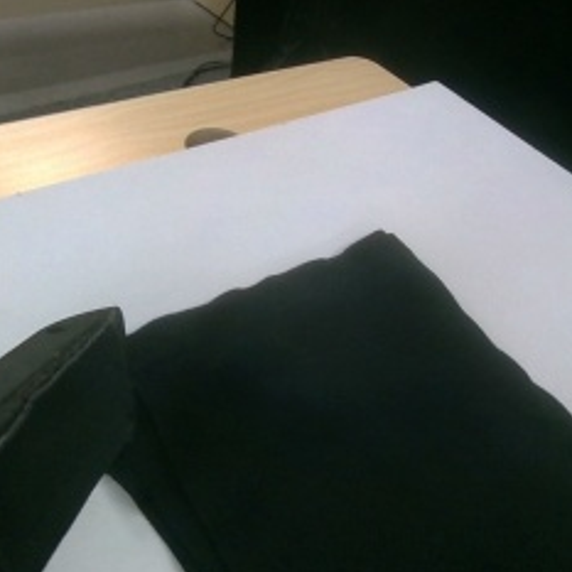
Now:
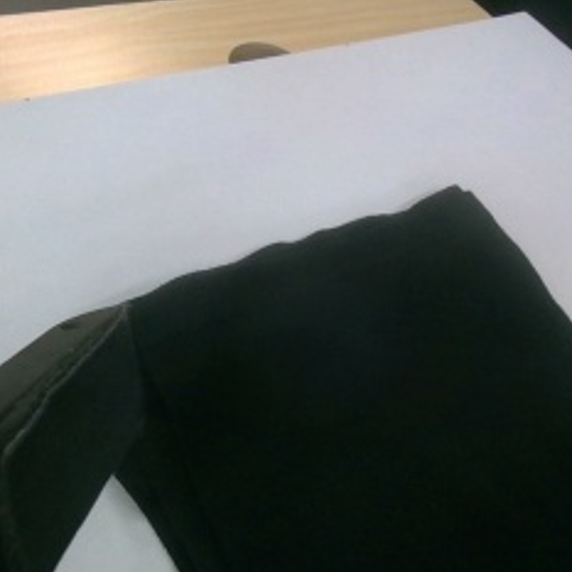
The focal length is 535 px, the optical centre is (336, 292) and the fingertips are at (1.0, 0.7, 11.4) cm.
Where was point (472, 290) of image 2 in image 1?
[399, 314]
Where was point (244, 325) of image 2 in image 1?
[211, 352]
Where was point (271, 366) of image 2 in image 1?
[237, 383]
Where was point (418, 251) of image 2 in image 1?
[351, 286]
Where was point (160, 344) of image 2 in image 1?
[144, 370]
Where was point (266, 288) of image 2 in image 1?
[229, 322]
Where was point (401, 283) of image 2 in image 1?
[339, 312]
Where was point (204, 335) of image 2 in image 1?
[180, 361]
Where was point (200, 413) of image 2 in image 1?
[182, 423]
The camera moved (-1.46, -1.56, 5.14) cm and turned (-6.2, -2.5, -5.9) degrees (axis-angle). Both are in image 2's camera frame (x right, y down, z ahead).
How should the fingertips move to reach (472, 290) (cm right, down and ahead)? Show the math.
Same point in image 1: (399, 314)
Lens distortion: small
With the camera's turn undone = (399, 314) rotated by (6.2, 2.5, 5.9) degrees = (423, 264)
Disparity in x = 423 - 472 = -49 px
Pixels from centre = 423 - 336 = 87 px
Depth = (focal length * move right - pixels from centre * move ahead) / disparity = (535 * (-1.46) - 87 * 5.14) / (-49) = (-781.1 - 447.18) / (-49) = -1228.28 / (-49) = 25.1 cm
Right of the camera = (x - centre x) * depth / focal length = (472 - 336) * 25.1 / 535 = 6.4 cm
Down from the camera = (y - centre y) * depth / focal length = (290 - 292) * 25.1 / 535 = -0.1 cm
From the fingertips = (right, down, depth) - fingertips = (6.4, -0.1, 25.1) - (1.0, 0.7, 11.4) = (5.4, -0.8, 13.7) cm
Would the fingertips close on that exact spot? no
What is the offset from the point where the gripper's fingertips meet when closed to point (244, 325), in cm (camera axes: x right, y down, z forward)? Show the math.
Same point in image 1: (211, 352)
Lens distortion: small
With the camera's turn undone = (211, 352) rotated by (6.2, 2.5, 5.9) degrees = (233, 282)
Disparity in y = 282 - 325 = -43 px
Pixels from centre = 282 - 292 = -10 px
Depth = (focal length * move down - pixels from centre * move ahead) / disparity = (535 * (-1.56) - (-10) * 5.14) / (-43) = (-834.6 - (-51.4)) / (-43) = -783.2 / (-43) = 18.2 cm
Right of the camera = (x - centre x) * depth / focal length = (244 - 336) * 18.2 / 535 = -3.1 cm
Down from the camera = (y - centre y) * depth / focal length = (325 - 292) * 18.2 / 535 = 1.1 cm
From the fingertips = (right, down, depth) - fingertips = (-3.1, 1.1, 18.2) - (1.0, 0.7, 11.4) = (-4.1, 0.4, 6.8) cm
Would the fingertips close on that exact spot? no
